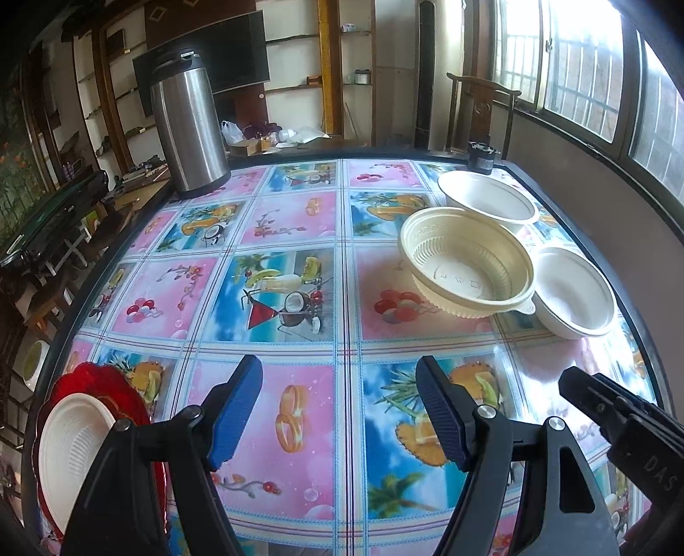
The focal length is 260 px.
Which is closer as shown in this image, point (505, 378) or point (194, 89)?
point (505, 378)

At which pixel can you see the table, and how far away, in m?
[299, 257], 0.296 m

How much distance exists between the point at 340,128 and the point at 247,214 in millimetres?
1979

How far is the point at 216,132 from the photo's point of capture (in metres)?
0.403

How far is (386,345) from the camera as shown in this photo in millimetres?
215

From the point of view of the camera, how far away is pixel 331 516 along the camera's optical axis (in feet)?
0.416

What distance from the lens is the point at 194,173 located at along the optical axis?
418 millimetres

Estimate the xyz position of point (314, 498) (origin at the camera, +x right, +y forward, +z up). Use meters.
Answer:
(-0.017, 0.136, -0.140)

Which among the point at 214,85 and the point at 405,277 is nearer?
the point at 405,277

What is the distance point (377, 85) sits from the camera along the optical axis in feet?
5.230

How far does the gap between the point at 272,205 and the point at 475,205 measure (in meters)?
0.317

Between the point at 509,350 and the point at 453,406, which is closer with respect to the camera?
the point at 453,406

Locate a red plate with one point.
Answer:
(116, 385)

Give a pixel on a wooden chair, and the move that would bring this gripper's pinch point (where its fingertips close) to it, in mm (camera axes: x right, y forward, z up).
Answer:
[483, 111], offset (835, 966, 1063)

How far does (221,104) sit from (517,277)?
2.467m

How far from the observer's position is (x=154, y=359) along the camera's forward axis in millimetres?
208

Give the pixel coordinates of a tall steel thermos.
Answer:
(188, 124)

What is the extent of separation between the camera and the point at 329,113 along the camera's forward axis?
5.965ft

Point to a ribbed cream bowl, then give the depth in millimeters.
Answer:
(468, 267), 271 millimeters

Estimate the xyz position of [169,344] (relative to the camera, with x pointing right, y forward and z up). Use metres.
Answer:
(-0.170, 0.221, -0.055)

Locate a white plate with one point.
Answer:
(73, 449)

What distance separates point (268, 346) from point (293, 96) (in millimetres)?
2281

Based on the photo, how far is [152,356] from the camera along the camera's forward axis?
21.1 centimetres
